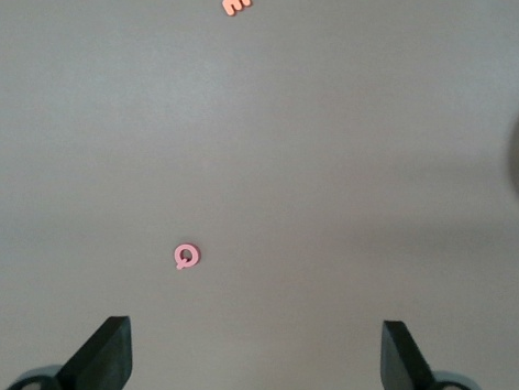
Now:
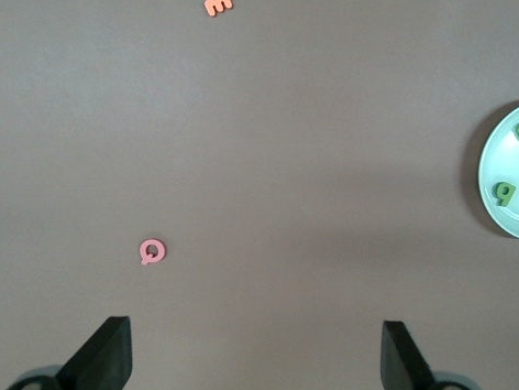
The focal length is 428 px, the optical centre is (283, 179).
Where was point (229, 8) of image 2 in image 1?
[247, 5]
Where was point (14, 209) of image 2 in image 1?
[56, 219]
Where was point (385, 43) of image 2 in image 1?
[415, 26]
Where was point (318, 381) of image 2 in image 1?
[362, 387]
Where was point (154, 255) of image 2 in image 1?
[188, 259]
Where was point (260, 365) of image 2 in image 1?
[300, 369]
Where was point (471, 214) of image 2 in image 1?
out of view
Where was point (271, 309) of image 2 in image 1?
[308, 312]
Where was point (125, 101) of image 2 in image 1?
[152, 108]
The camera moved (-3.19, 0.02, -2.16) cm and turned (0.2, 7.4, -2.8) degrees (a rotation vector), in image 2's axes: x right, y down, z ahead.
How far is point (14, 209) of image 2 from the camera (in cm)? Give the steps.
In image 1: (56, 219)
Lens distortion: small
Corrected for the turn = (56, 219) rotated by (-0.2, -7.4, 2.8) degrees = (-22, 210)
Disparity in x = -22 - 14 = -36 px
Pixels from centre = -22 - 283 = -305 px
Depth = (focal length * move right - pixels from centre * move ahead) / disparity = (428 * (-3.19) - (-305) * (-2.16)) / (-36) = (-1365.32 - 658.8) / (-36) = -2024.12 / (-36) = 56.2 cm
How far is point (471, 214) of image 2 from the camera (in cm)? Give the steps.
In image 1: out of view, so can't triangulate
Depth by eye: about 60.7 cm
